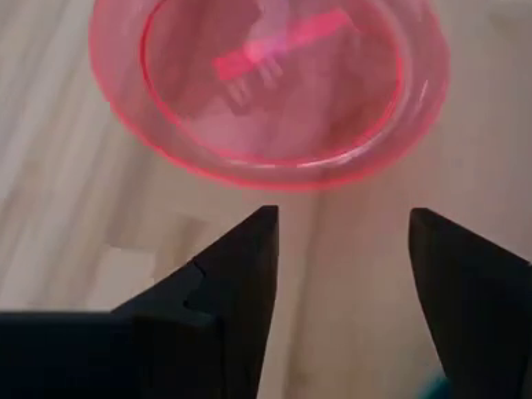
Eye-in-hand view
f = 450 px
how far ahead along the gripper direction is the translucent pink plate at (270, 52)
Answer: 0.119 m in the pointing direction.
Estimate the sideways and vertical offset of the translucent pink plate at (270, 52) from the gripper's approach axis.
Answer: In the gripper's own frame, pointing the fingers straight at the translucent pink plate at (270, 52) calls for a shift of 0.030 m to the left and 0.029 m up.
